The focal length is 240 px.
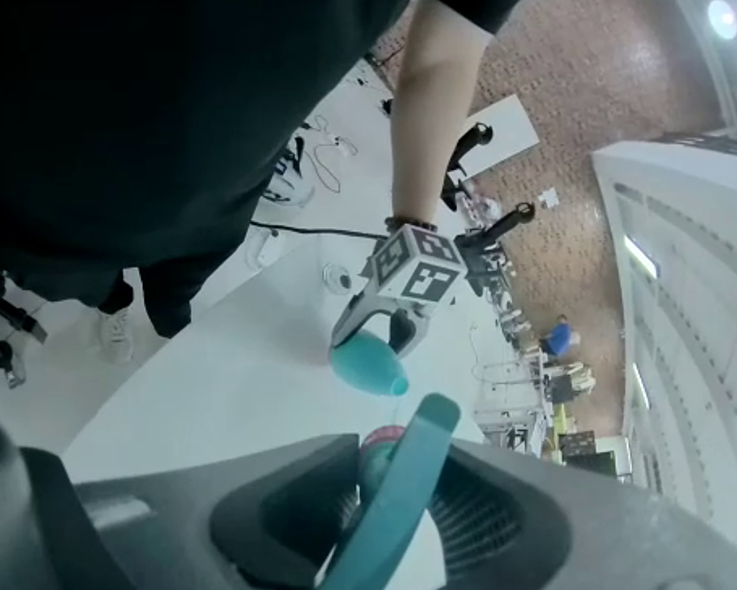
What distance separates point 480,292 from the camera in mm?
2103

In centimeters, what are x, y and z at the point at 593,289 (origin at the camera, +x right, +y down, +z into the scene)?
(429.7, -18.3, 358.2)

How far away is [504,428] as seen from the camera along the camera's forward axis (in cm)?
160.9

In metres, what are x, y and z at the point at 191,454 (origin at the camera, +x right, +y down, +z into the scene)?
(-0.203, 0.173, 0.213)

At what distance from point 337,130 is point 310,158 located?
0.644 meters

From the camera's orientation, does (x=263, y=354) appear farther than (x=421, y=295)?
Yes

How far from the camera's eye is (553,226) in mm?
3508

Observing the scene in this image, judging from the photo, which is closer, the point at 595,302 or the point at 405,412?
the point at 405,412

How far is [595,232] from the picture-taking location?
10.416ft

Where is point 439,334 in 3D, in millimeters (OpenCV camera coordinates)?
(657, 366, 2169)

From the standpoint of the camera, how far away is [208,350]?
0.892 ft

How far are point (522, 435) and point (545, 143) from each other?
4355mm

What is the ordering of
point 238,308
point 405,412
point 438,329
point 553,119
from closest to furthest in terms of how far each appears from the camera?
point 238,308 < point 405,412 < point 438,329 < point 553,119

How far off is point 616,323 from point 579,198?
108.77 inches

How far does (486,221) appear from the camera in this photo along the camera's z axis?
3743mm

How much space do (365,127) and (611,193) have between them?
398.1 cm

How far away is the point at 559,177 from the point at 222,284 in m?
4.681

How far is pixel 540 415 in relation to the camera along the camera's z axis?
1.361 meters

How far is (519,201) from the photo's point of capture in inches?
142.44

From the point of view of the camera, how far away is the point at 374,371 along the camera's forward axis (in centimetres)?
29.1

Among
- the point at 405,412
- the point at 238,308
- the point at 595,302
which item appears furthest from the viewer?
the point at 595,302

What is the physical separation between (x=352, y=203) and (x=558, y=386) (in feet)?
8.283

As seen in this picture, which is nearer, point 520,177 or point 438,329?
point 438,329
